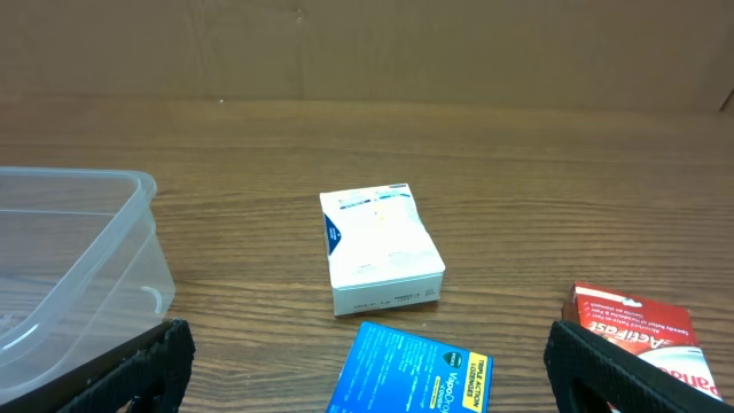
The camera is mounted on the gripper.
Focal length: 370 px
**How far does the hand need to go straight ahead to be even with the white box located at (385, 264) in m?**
Estimated 0.149 m.

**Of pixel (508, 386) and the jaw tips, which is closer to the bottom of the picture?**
Pixel (508, 386) is closer to the bottom edge than the jaw tips.

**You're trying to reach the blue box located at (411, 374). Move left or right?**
The blue box located at (411, 374)? right.

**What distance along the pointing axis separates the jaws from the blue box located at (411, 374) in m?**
0.078 m along the approach axis.

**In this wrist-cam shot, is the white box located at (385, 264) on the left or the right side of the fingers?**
Looks like right.

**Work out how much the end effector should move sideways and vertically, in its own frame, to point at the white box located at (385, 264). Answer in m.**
You'd move 0.015 m right and 0.075 m down.

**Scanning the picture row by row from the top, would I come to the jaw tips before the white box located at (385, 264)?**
No.

